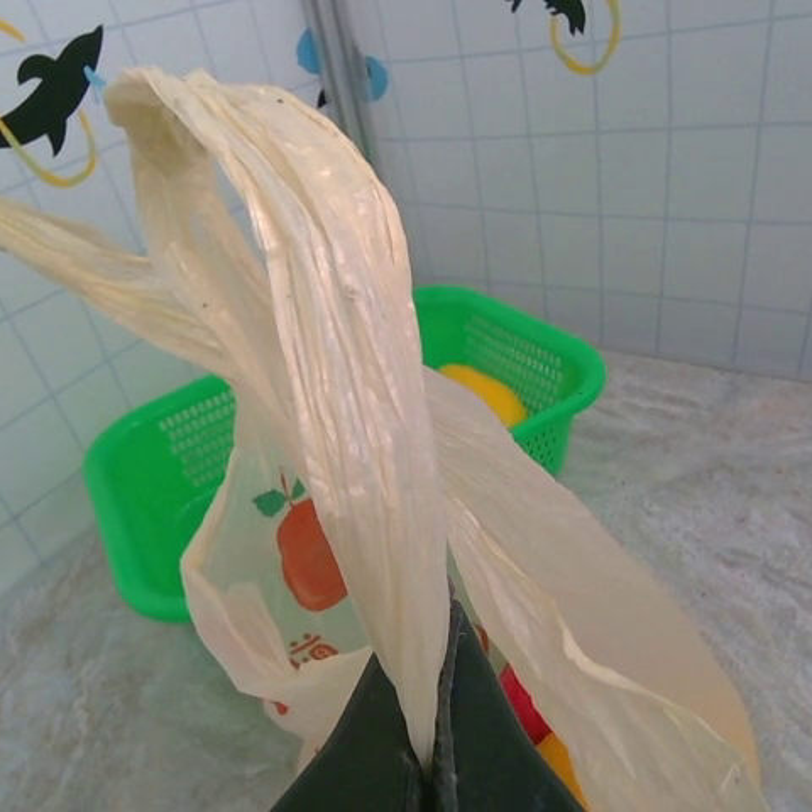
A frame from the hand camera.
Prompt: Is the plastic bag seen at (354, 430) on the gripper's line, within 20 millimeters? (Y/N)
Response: N

